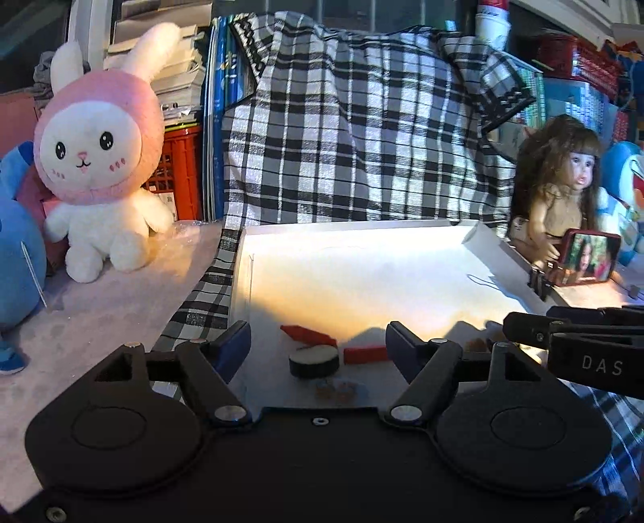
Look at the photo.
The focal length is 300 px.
Report the point-to-point distance between point <133, 33> and point <379, 11>. [mm] Digits only. 520
How much distance lies between point <162, 128> and point <206, 53>, point to point, in mm? Digits only. 140
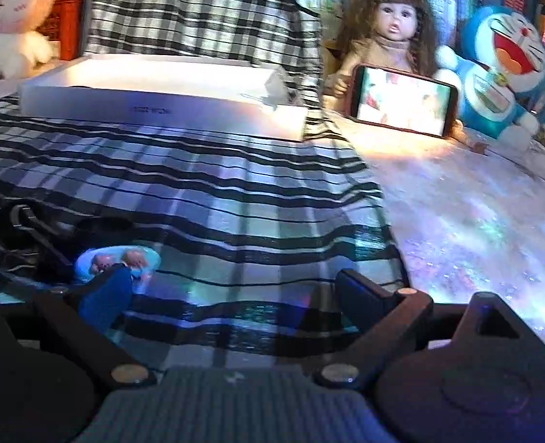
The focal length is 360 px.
Report the point-to-point distance between point <144, 330> and point <177, 23>. [mm] Digits only. 510
How much distance lies between point <114, 168> and point <370, 228>, point to point, in mm? Digits only. 179
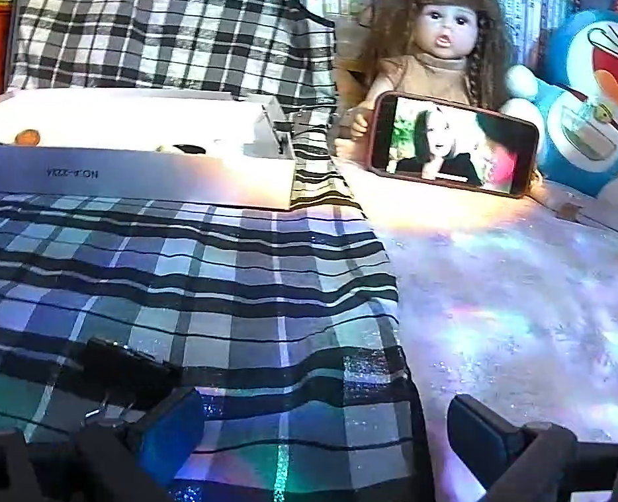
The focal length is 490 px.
Report the point-to-point distance between point <184, 216> and point <500, 110>. [mm] Digits only. 357
How much distance lies between point <104, 349> and point <607, 216>, point to point, in mm? Digits only. 446
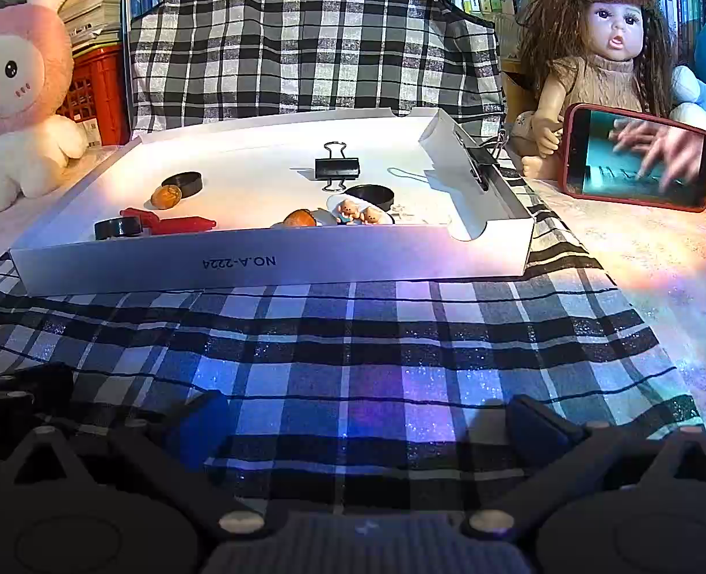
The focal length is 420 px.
Report the point-to-point distance between point <661, 18> and point <366, 400>. [mm] Digits only. 432
How much distance lies between point <68, 94> and point <505, 281>, point to point, in mm? Digits only. 552
